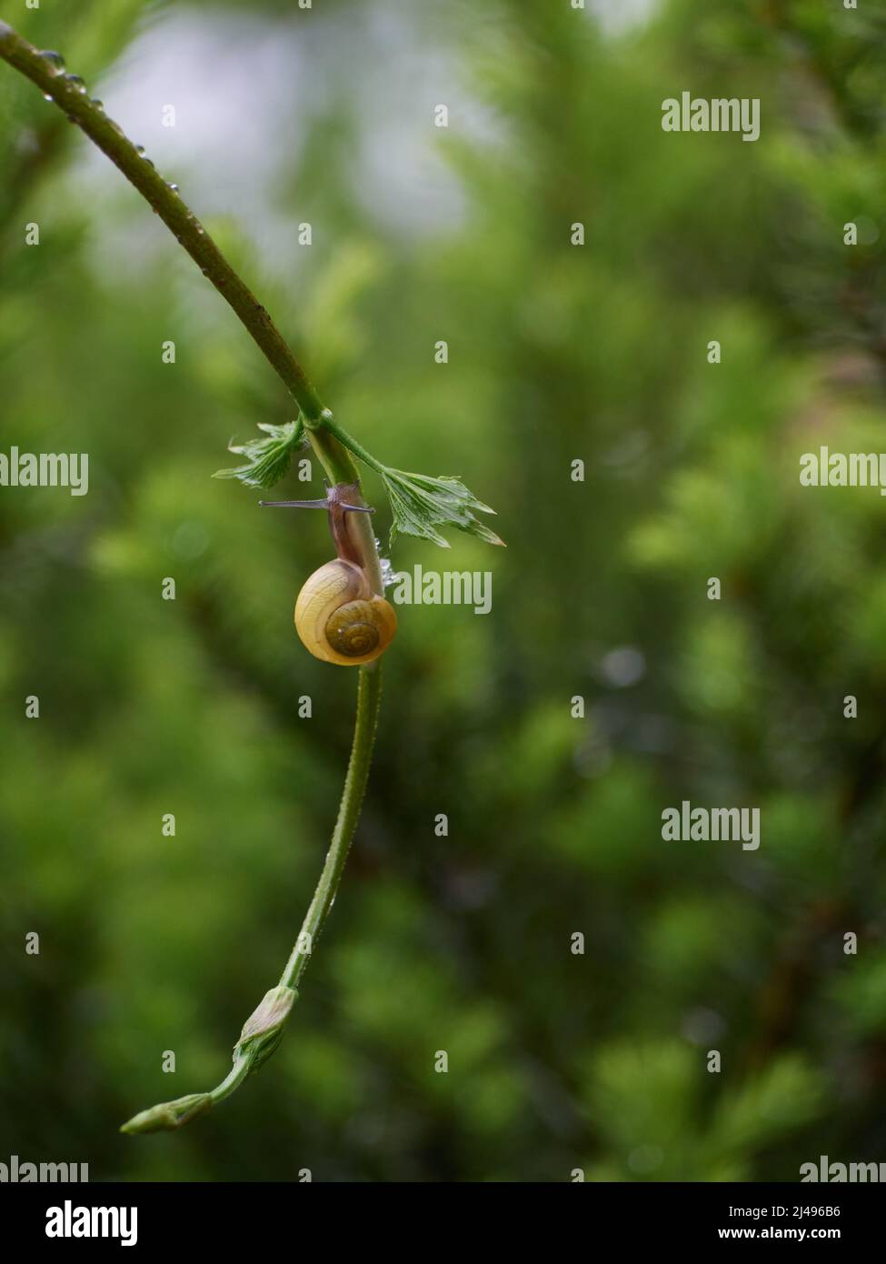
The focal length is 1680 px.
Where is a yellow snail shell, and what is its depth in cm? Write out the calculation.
Pixel: (343, 616)
Endpoints: (313, 573), (372, 660)
Apparent size = sqrt((372 - 313)**2 + (660 - 573)**2) = 105 px
Physical size ~ 1.5 cm
Distance = focal length * physical size / apparent size = 1680 * 1.5 / 105 = 24.0 cm
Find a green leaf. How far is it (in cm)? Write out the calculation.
Pixel: (433, 507)
Endpoints: (384, 488), (503, 541)
Apparent size = sqrt((503 - 384)**2 + (541 - 488)**2) = 130 px
Physical size ~ 2.1 cm
Distance = focal length * physical size / apparent size = 1680 * 2.1 / 130 = 27.1 cm
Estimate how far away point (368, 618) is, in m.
0.246
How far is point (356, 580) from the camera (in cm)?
25.2
